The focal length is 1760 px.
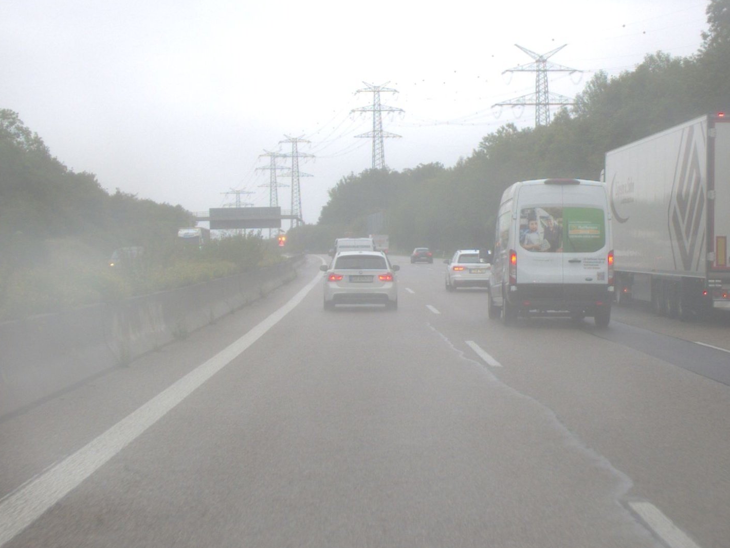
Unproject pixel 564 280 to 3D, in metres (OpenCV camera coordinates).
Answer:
(3.53, 0.11, 31.14)

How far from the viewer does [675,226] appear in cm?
3208

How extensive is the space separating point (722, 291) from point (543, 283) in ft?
11.0

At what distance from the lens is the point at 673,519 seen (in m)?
9.97

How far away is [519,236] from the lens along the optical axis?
104 feet

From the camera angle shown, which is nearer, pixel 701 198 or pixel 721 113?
pixel 721 113

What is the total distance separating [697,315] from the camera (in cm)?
3197

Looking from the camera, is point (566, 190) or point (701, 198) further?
point (701, 198)

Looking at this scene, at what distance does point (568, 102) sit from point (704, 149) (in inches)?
103

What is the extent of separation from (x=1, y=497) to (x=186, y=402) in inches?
254

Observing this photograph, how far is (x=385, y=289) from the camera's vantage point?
39.7 metres

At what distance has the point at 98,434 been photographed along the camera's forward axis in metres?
14.3

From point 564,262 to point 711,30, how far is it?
5.00 meters

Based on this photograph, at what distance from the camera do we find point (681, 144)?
31979 mm

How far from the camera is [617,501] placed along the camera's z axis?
34.9ft

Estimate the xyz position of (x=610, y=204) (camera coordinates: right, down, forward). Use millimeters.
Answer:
(4377, -1233, 31299)

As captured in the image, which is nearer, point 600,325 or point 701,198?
point 600,325

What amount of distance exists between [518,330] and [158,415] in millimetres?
16098

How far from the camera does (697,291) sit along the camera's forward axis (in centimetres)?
3193

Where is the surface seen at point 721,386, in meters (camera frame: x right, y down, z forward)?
(6.48, 2.03, 31.91)

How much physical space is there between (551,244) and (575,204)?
0.83 meters
